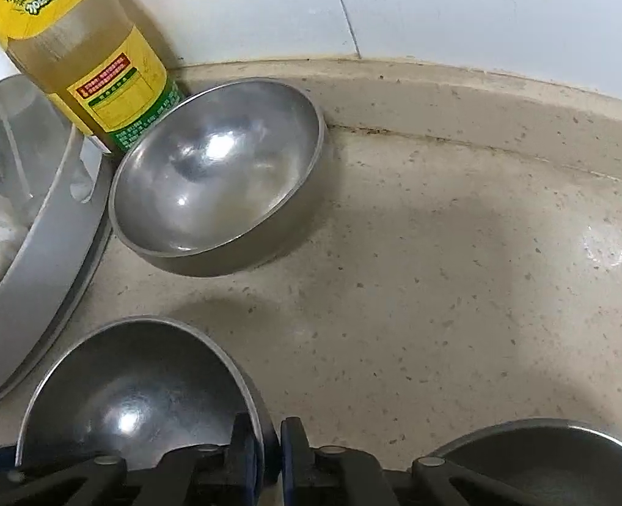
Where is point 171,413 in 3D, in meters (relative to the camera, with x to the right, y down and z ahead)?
(-0.053, 0.061, 0.160)

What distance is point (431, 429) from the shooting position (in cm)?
17.0

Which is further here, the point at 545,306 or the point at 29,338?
the point at 29,338

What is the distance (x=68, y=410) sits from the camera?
0.490 feet

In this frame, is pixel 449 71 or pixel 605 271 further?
pixel 449 71

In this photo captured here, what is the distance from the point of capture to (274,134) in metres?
0.234

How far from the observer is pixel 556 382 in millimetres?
163

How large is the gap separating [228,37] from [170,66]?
0.219ft

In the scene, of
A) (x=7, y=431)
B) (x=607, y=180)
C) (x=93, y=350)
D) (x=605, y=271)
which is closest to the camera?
(x=93, y=350)

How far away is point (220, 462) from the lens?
93 millimetres

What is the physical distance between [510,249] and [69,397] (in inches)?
8.00

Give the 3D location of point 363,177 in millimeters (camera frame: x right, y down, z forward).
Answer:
(30, -42, 250)

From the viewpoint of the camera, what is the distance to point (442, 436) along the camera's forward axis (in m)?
0.167

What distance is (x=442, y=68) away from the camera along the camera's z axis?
22.0cm

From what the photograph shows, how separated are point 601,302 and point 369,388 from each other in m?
0.114

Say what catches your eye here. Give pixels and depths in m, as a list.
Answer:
- round white rack (33, 300): 0.229 m
- beige counter (443, 275): 0.205 m
- yellow-labelled bottle (76, 37): 0.198 m

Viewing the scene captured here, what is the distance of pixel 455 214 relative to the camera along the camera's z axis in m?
0.221

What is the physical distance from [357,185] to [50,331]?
208 mm
